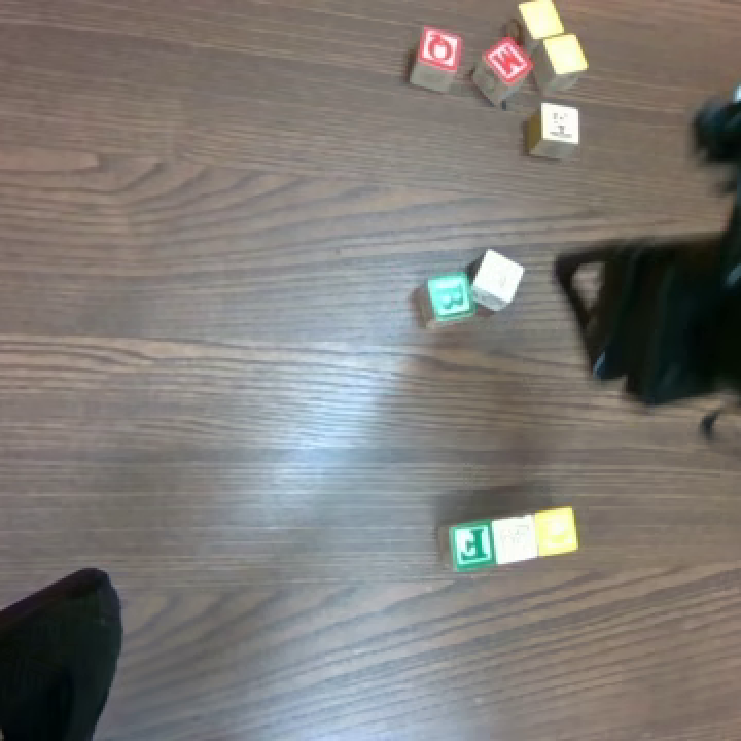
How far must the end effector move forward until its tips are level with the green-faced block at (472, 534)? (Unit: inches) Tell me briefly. 11.1 inches.
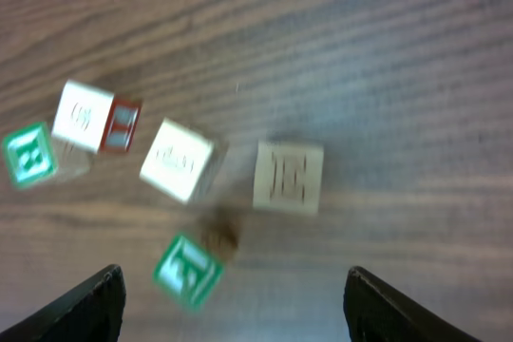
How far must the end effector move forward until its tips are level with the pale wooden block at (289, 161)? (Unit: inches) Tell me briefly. 2.2 inches.
